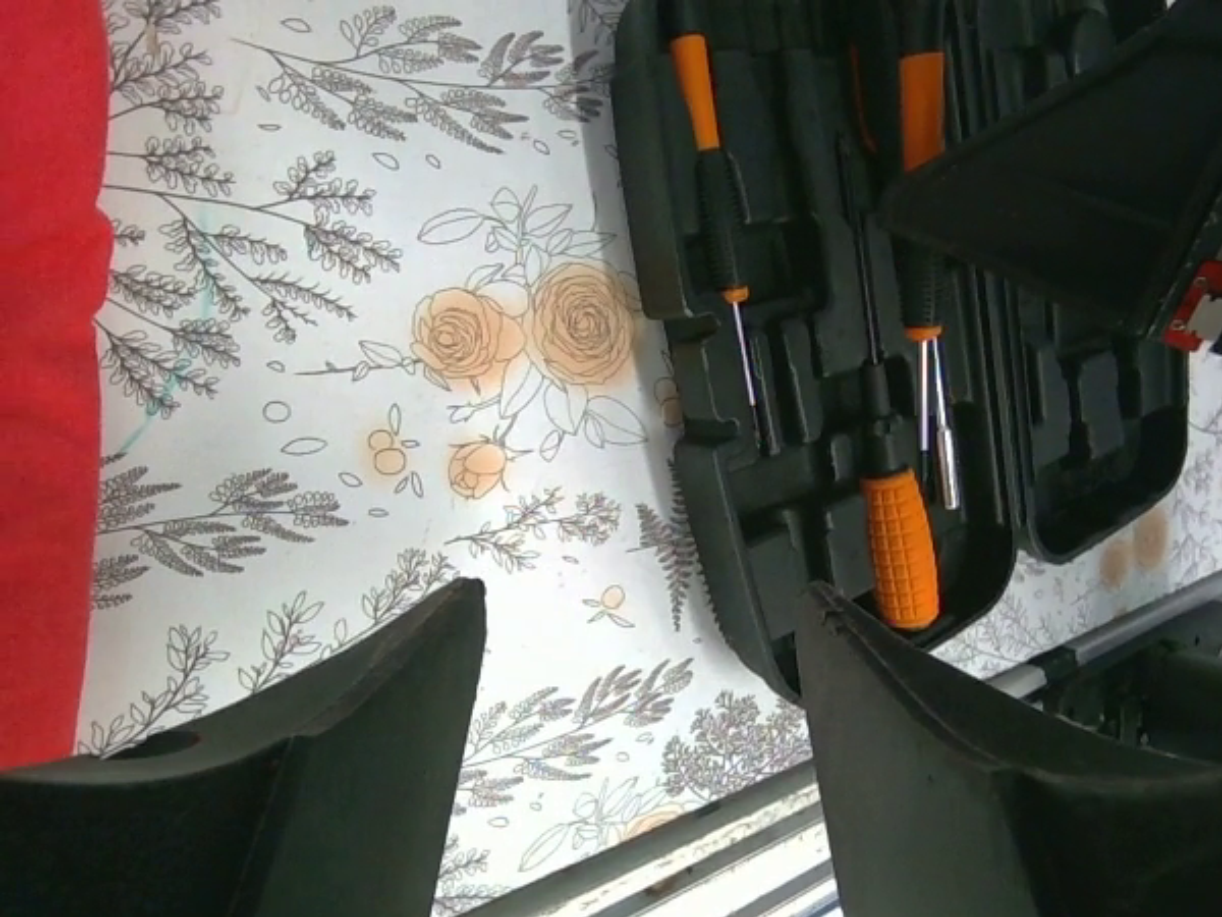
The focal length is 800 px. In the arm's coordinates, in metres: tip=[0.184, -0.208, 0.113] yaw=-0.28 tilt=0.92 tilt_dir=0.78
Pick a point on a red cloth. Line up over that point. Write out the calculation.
Red cloth: pixel (56, 243)
Going straight down, the gripper lands at: (450, 530)
Error right in the image ≈ -0.090 m
Error up in the image ≈ 0.071 m
Image right, in the arm's axes = (cos(yaw), sin(yaw)) = (cos(-0.28), sin(-0.28)) = (0.961, -0.276)
Image up, in the arm's axes = (-sin(yaw), cos(yaw)) = (0.276, 0.961)
Move = error right × image right + error up × image up = -0.090 × (0.961, -0.276) + 0.071 × (0.276, 0.961) = (-0.067, 0.093) m
Target = tip + move = (0.184, -0.208) + (-0.067, 0.093) = (0.117, -0.115) m
Length of the move = √((-0.067)² + 0.093²) = 0.115 m
Lined up before moving (within 0.02 m)? 0.115 ≥ 0.02, so no
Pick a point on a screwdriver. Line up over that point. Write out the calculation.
Screwdriver: pixel (903, 555)
Going straight down, the gripper lands at: (450, 530)
Error right in the image ≈ 0.163 m
Error up in the image ≈ -0.019 m
Image right, in the arm's axes = (cos(yaw), sin(yaw)) = (cos(-0.28), sin(-0.28)) = (0.961, -0.276)
Image up, in the arm's axes = (-sin(yaw), cos(yaw)) = (0.276, 0.961)
Move = error right × image right + error up × image up = 0.163 × (0.961, -0.276) + (-0.019) × (0.276, 0.961) = (0.151, -0.063) m
Target = tip + move = (0.184, -0.208) + (0.151, -0.063) = (0.335, -0.271) m
Length of the move = √(0.151² + (-0.063)²) = 0.164 m
Lined up before moving (within 0.02 m)? 0.164 ≥ 0.02, so no
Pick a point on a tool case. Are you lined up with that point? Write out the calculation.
Tool case: pixel (1066, 406)
Going straight down, the gripper lands at: (450, 530)
Error right in the image ≈ 0.275 m
Error up in the image ≈ 0.039 m
Image right, in the arm's axes = (cos(yaw), sin(yaw)) = (cos(-0.28), sin(-0.28)) = (0.961, -0.276)
Image up, in the arm's axes = (-sin(yaw), cos(yaw)) = (0.276, 0.961)
Move = error right × image right + error up × image up = 0.275 × (0.961, -0.276) + 0.039 × (0.276, 0.961) = (0.275, -0.038) m
Target = tip + move = (0.184, -0.208) + (0.275, -0.038) = (0.459, -0.246) m
Length of the move = √(0.275² + (-0.038)²) = 0.278 m
Lined up (within 0.02 m)? 0.278 ≥ 0.02, so no
